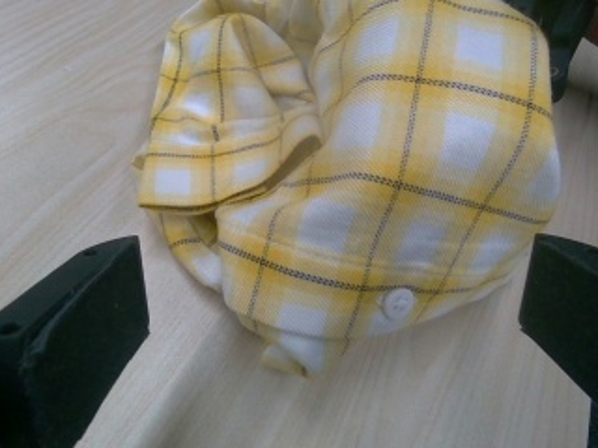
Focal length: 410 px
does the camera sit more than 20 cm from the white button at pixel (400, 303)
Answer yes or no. No
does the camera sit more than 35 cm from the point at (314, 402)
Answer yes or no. No
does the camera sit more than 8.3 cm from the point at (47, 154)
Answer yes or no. Yes
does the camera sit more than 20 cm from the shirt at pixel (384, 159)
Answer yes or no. No
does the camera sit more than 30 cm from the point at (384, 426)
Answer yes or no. No
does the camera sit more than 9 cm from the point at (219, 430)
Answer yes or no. Yes
